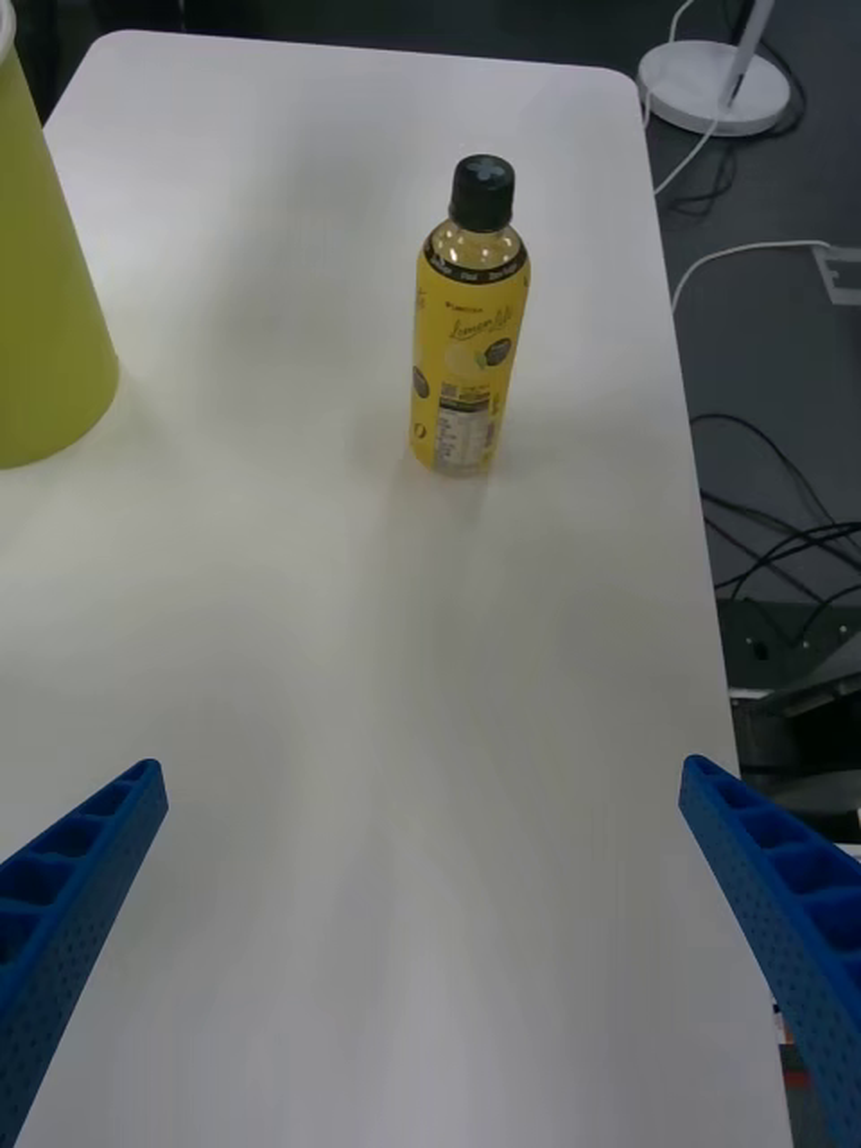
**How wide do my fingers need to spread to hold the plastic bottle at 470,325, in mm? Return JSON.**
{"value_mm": 57}

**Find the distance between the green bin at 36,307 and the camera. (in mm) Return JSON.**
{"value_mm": 412}

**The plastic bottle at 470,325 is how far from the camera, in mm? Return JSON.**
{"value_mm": 362}

